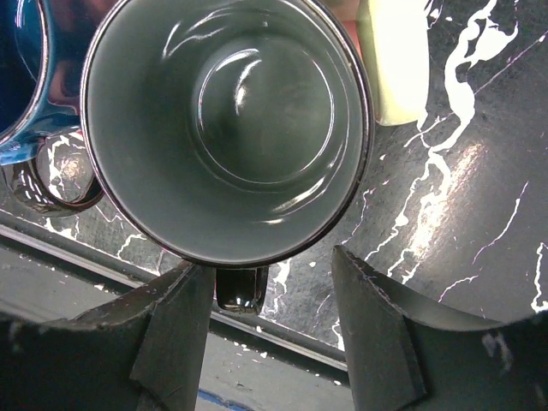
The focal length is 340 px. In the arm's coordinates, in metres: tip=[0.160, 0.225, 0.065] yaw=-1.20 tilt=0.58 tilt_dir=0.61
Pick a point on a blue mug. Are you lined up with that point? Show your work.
Blue mug: pixel (46, 34)
Spot straight below the gripper: (273, 252)
Gap right in the image: about -0.062 m
Gap up in the image: about 0.084 m
Image right, in the arm's axes = (cos(yaw), sin(yaw)) = (cos(-1.20), sin(-1.20)) = (0.362, -0.932)
Image up, in the arm's axes = (-sin(yaw), cos(yaw)) = (0.932, 0.362)
Move = gap right * image right + gap up * image up = -0.062 * (0.362, -0.932) + 0.084 * (0.932, 0.362) = (0.056, 0.088) m
Goal = tip + move = (0.160, 0.225) + (0.056, 0.088) = (0.216, 0.313) m
Length of the move = sqrt(0.056^2 + 0.088^2) = 0.104 m
Lined up (within 0.02 m)? 0.104 >= 0.02, so no
